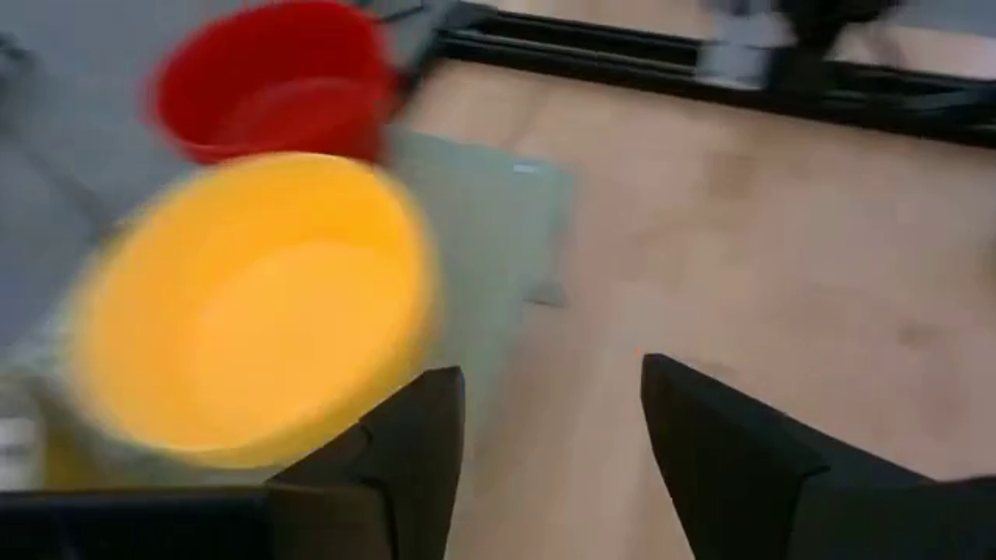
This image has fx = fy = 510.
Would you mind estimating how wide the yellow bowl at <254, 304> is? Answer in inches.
5
